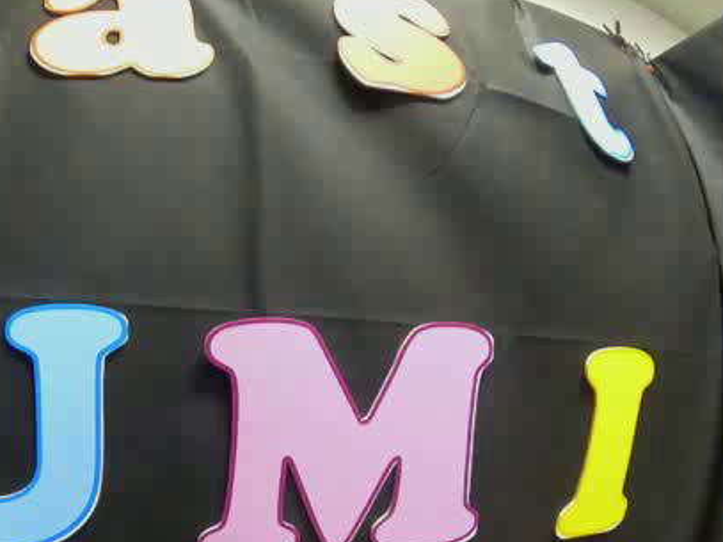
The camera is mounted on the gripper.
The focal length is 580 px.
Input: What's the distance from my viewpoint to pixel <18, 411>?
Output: The depth is 48.5 cm.
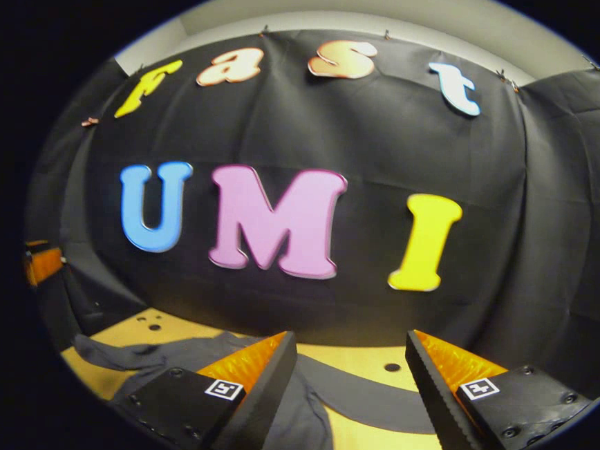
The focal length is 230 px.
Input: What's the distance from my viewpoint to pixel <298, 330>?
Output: The depth is 66.3 cm.
